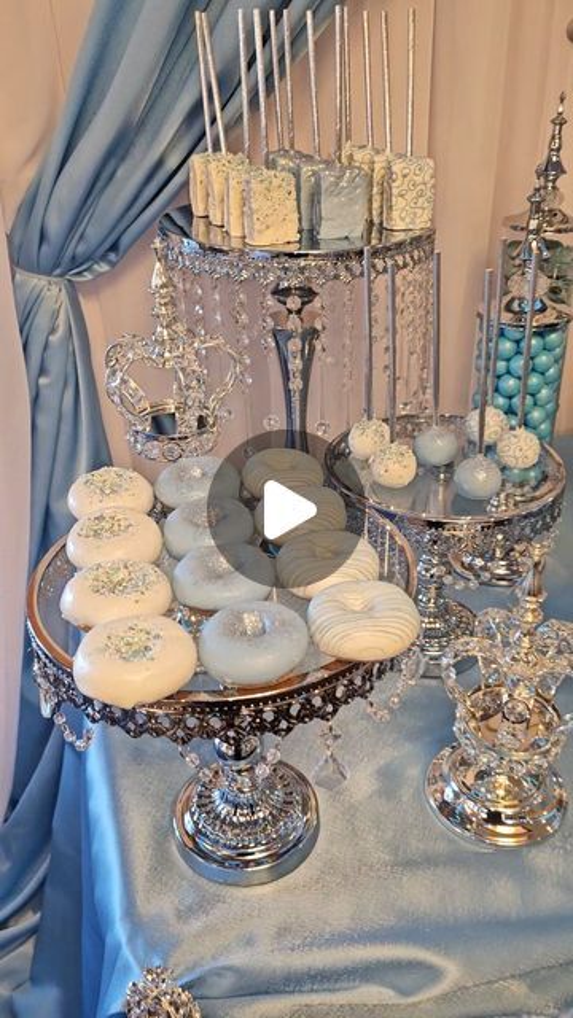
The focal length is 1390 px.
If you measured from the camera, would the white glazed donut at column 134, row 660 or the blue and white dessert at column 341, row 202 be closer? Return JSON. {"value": "white glazed donut"}
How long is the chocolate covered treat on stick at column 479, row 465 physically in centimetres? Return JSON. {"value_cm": 18.5}
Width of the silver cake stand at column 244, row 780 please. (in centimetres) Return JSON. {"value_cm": 28.4}
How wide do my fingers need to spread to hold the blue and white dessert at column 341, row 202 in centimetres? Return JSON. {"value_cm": 4.6}
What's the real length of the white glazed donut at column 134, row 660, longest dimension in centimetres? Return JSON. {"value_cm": 8.1}
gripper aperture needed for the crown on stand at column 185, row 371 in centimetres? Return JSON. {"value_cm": 11.8}
